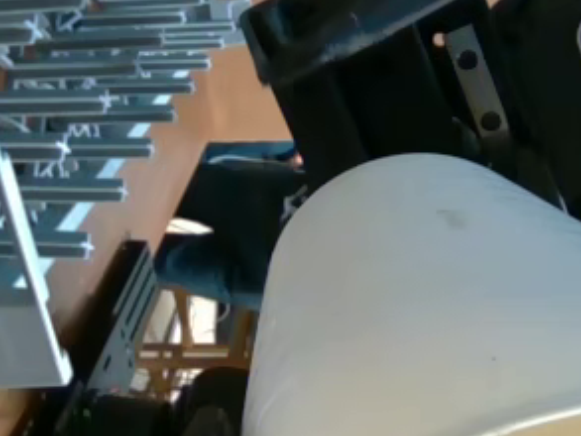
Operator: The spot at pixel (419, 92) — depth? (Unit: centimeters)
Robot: 19.8
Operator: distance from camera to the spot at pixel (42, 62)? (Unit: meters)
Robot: 0.397
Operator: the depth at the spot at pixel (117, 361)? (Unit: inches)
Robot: 20.9
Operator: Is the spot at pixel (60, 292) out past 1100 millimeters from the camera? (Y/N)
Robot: N.
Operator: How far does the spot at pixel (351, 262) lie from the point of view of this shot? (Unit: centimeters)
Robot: 9.5
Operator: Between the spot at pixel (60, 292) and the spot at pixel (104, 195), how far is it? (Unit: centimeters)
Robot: 15.0
